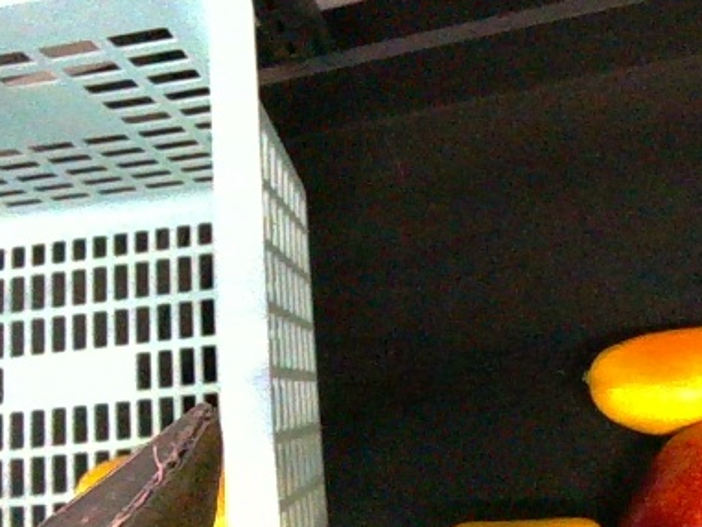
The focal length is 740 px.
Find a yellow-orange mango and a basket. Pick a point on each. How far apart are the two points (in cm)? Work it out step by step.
Yellow-orange mango: at (664, 382), depth ≈ 42.7 cm
Basket: at (89, 240), depth ≈ 46.4 cm
Gap in the image plane ≈ 36.4 cm
Depth gap = 46.4 - 42.7 = 3.7 cm
Total distance = √(gap in the image plane² + depth gap²) = √(36.4² + 3.7²) = 36.6 cm
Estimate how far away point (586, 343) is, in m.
0.502
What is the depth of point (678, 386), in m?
0.423
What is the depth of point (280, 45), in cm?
55.6
